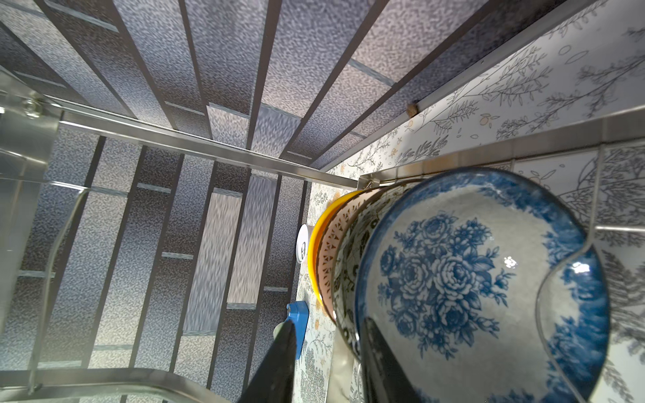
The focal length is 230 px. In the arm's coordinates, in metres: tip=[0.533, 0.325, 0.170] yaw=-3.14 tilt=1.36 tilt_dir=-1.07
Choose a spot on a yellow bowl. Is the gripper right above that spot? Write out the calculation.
Yellow bowl: pixel (323, 221)
Where the gripper would land: (465, 339)
Error right in the picture: about -0.052 m
Error up in the picture: about 0.079 m
Picture right, in the arm's axes = (cos(yaw), sin(yaw)) = (cos(-3.14), sin(-3.14)) = (-1.000, -0.002)
Picture up, in the arm's axes = (-sin(yaw), cos(yaw)) = (0.002, -1.000)
Move = error right * picture right + error up * picture up = -0.052 * (-1.000, -0.002) + 0.079 * (0.002, -1.000) = (0.052, -0.079) m
Goal = tip + move = (0.533, 0.325) + (0.052, -0.079) = (0.585, 0.246) m
Length of the move = sqrt(0.052^2 + (-0.079)^2) = 0.095 m
Lined up (within 0.02 m)? 0.095 >= 0.02, so no
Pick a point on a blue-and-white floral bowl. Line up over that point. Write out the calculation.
Blue-and-white floral bowl: pixel (464, 248)
Where the gripper would land: (465, 339)
Error right in the picture: about 0.016 m
Error up in the picture: about 0.043 m
Picture right, in the arm's axes = (cos(yaw), sin(yaw)) = (cos(-3.14), sin(-3.14)) = (-1.000, -0.002)
Picture up, in the arm's axes = (-sin(yaw), cos(yaw)) = (0.002, -1.000)
Move = error right * picture right + error up * picture up = 0.016 * (-1.000, -0.002) + 0.043 * (0.002, -1.000) = (-0.016, -0.043) m
Goal = tip + move = (0.533, 0.325) + (-0.016, -0.043) = (0.517, 0.282) m
Length of the move = sqrt((-0.016)^2 + (-0.043)^2) = 0.046 m
Already lined up (within 0.02 m)? 0.046 >= 0.02, so no
